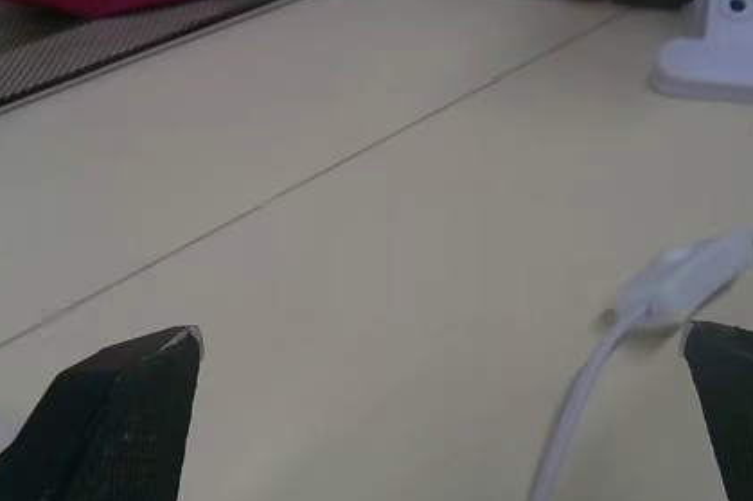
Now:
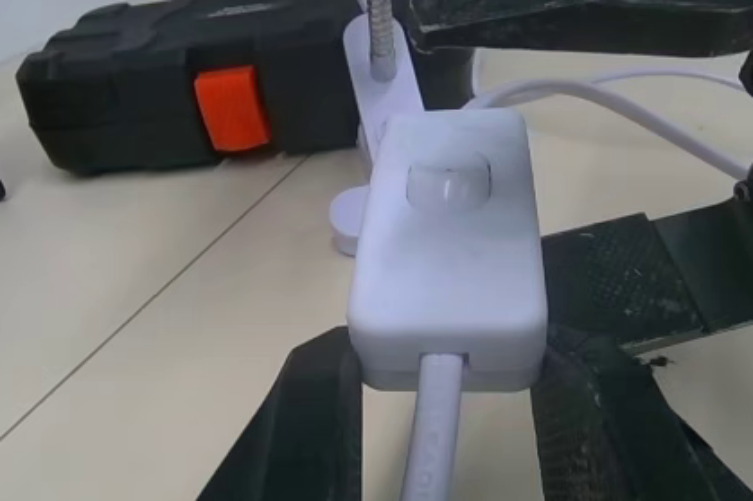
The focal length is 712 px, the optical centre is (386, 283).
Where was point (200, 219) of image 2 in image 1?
[533, 34]
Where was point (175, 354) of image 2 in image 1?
[511, 125]
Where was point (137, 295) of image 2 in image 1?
[481, 76]
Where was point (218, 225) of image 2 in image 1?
[549, 42]
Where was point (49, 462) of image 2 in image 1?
[417, 168]
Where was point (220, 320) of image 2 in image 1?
[547, 112]
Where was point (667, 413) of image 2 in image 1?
on the gripper
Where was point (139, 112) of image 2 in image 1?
out of view
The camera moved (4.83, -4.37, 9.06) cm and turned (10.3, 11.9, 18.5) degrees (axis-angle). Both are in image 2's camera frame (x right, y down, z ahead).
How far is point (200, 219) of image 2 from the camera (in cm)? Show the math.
Match in image 1: (533, 34)
Lens distortion: small
With the camera's turn undone = (533, 34) rotated by (-10.3, -11.9, -18.5) degrees = (321, 162)
Shift in x = 321 − 200 = 121 px
Pixels from centre = 321 − 386 = -65 px
Depth = (focal length × move right − pixels from centre × move ahead) / shift = (712 × 4.83 − (-65) × 9.06) / 121 = (3438.96 − (-588.9)) / 121 = 4027.86 / 121 = 33.3 cm
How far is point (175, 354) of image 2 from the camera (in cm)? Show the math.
Match in image 1: (511, 125)
Lens distortion: small
With the camera's turn undone = (511, 125) rotated by (-10.3, -11.9, -18.5) degrees = (328, 248)
Shift in x = 328 − 175 = 153 px
Pixels from centre = 328 − 386 = -58 px
Depth = (focal length × move right − pixels from centre × move ahead) / shift = (712 × 4.83 − (-58) × 9.06) / 153 = (3438.96 − (-525.48)) / 153 = 3964.44 / 153 = 25.9 cm
